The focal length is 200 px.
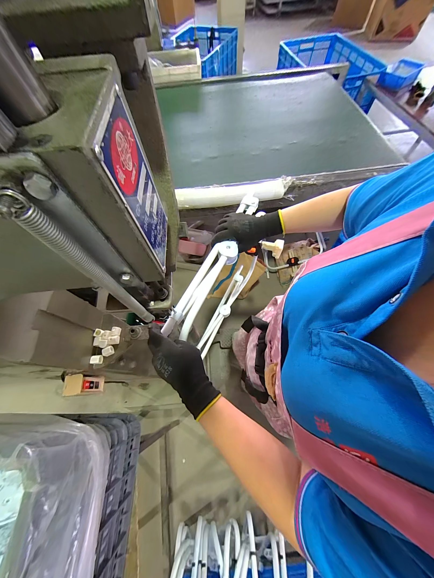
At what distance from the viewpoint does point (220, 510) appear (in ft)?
3.470

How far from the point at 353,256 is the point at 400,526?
212 mm

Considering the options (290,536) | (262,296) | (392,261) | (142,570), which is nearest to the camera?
(392,261)

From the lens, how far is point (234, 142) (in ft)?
3.448

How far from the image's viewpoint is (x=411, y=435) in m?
0.126

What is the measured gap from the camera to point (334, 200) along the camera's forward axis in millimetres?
393

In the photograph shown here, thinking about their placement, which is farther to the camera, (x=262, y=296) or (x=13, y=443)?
(x=262, y=296)

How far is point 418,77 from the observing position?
1.618 metres

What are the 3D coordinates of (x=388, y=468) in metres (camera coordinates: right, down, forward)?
(0.122, 0.128, 0.139)

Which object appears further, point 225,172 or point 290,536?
point 225,172

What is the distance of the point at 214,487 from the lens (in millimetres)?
1071

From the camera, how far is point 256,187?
805 mm

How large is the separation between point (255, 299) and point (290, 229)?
1214 millimetres

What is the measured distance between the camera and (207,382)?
0.318m

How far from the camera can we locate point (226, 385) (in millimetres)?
1288

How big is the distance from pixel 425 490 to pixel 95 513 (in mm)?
537

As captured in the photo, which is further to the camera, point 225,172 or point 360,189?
point 225,172

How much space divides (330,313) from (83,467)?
1.641ft

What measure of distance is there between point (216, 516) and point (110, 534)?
2.906 ft

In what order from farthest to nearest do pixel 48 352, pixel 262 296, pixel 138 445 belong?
pixel 262 296 > pixel 138 445 > pixel 48 352

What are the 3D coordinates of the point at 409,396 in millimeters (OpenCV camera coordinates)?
(135, 75, 137)

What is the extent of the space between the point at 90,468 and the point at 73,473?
4.6cm

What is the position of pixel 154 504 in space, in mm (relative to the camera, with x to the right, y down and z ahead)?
(-342, 1183, 1070)
